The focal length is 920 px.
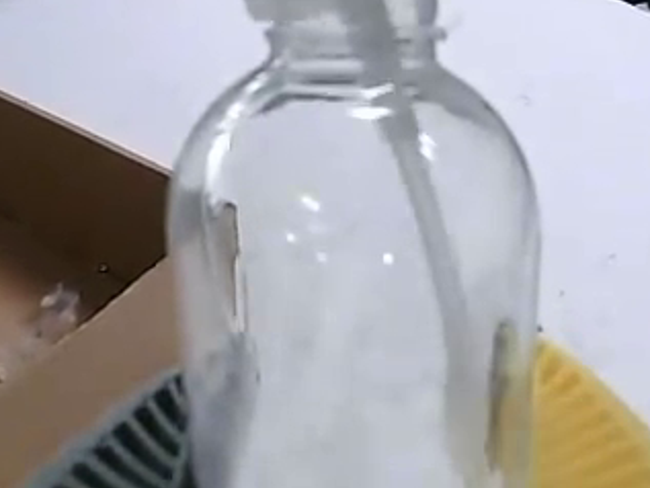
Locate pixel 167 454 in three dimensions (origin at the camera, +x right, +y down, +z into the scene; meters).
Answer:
(-0.022, 0.029, 0.132)

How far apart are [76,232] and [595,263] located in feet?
0.67

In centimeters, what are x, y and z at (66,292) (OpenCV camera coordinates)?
(-8.6, 1.6, 31.5)

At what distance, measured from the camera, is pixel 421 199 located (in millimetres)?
138

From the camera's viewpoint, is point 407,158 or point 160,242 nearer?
point 407,158

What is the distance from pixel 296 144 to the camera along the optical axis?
0.453ft

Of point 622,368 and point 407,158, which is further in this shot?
point 622,368

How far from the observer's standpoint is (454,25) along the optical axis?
1.837 feet

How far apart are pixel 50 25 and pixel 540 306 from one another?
0.962 ft

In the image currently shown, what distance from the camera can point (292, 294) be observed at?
0.14 metres

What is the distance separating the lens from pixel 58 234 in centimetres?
32.5

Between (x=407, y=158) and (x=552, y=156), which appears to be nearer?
(x=407, y=158)

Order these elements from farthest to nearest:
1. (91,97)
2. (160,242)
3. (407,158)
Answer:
(91,97)
(160,242)
(407,158)

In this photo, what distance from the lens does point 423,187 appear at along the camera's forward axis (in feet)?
0.45

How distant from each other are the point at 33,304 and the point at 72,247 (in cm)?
2.5

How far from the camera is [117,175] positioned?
0.30 m

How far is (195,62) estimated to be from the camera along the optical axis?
0.47 meters

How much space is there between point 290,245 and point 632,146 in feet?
1.19

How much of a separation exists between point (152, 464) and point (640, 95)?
1.463 feet

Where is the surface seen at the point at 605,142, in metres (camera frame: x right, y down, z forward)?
(0.142, -0.051, 0.460)

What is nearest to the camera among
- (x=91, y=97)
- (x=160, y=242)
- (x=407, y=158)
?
(x=407, y=158)

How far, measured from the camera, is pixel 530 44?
1.823ft

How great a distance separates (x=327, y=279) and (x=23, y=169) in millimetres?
210
